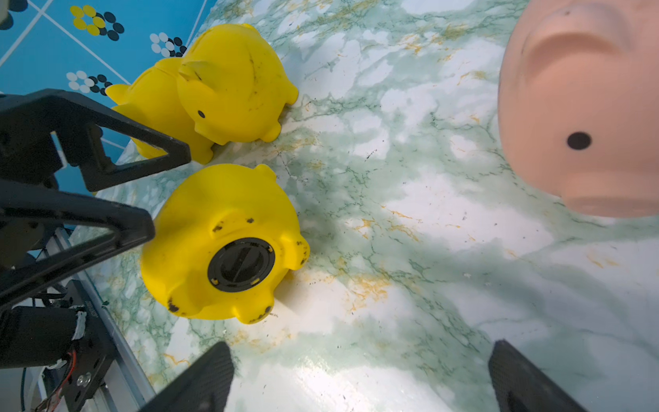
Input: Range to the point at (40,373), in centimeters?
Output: Roughly 36.5cm.
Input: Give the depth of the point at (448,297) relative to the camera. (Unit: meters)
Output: Looks like 0.168m.
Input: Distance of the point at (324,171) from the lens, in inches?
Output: The depth is 10.4in.
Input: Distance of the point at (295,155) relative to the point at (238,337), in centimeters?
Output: It comes to 17.3cm.
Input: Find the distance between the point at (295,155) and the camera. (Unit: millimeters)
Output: Around 293mm.
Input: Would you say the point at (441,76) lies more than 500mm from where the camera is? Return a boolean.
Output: False
